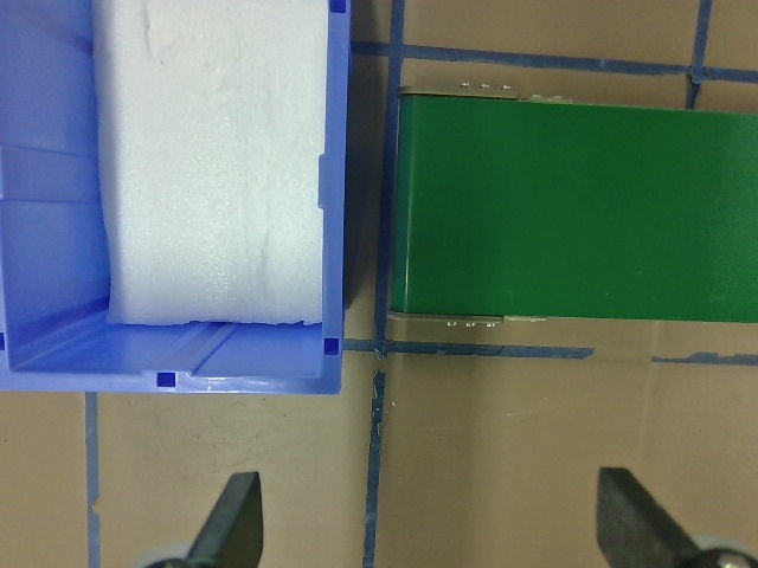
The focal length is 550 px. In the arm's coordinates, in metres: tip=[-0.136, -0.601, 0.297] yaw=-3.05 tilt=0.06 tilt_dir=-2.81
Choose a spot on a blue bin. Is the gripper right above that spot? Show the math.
Blue bin: at (59, 343)
Where the gripper would land: (379, 319)
Offset right in the picture: about -0.214 m
Offset up in the picture: about 0.006 m (as if seen from straight overhead; perspective puts the point's pixel below the landing spot)
Picture right, in the arm's axes = (cos(yaw), sin(yaw)) = (cos(-3.05), sin(-3.05)) = (-0.996, -0.091)
Picture up, in the arm's axes = (-sin(yaw), cos(yaw)) = (0.091, -0.996)
Move = offset right * picture right + offset up * picture up = -0.214 * (-0.996, -0.091) + 0.006 * (0.091, -0.996) = (0.214, 0.013) m
New position = tip + move = (-0.136, -0.601) + (0.214, 0.013) = (0.078, -0.588) m
Distance to move = sqrt(0.214^2 + 0.013^2) = 0.214 m
Lined up (within 0.02 m)? 0.214 >= 0.02, so no
